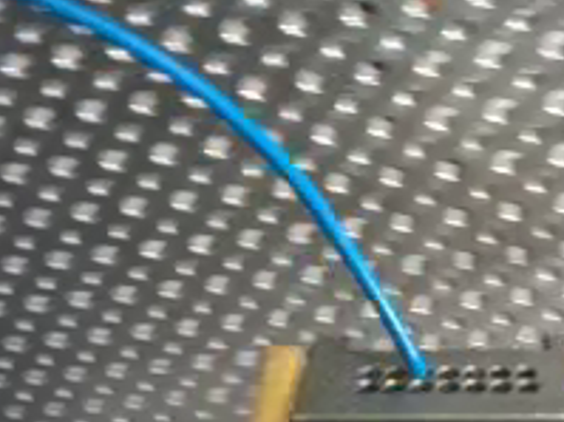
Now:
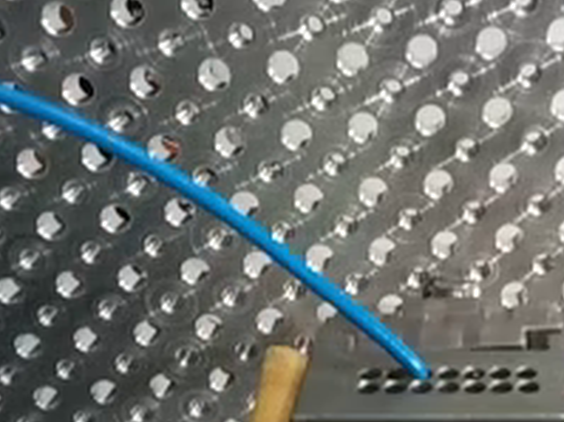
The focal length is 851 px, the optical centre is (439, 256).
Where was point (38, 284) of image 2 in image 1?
[473, 163]
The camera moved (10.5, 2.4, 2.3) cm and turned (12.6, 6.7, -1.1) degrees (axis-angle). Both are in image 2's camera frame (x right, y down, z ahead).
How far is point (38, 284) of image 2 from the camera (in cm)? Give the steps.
Match in image 1: (473, 163)
Lens distortion: small
Without the rotation = (473, 163) rotated by (-12.6, -6.7, 1.1) degrees = (373, 351)
Shift in x = 373 − 38 = 335 px
Pixels from centre = 373 − 439 = -66 px
Depth = (focal length × move right − pixels from centre × move ahead) / shift = (851 × 10.5 − (-66) × 2.3) / 335 = (8935.5 − (-151.8)) / 335 = 9087.3 / 335 = 27.1 cm
